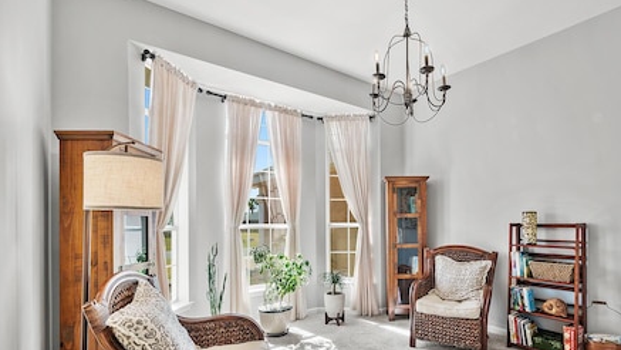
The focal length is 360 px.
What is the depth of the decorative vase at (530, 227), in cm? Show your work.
Edge pixels: (529, 210), (529, 244)
Real size ≈ 31.7 cm
Apparent size = 244 − 210 = 34 px
Distance from the camera = focal length × real size / apparent size = 360 × 31.7 / 34 = 335.6 cm
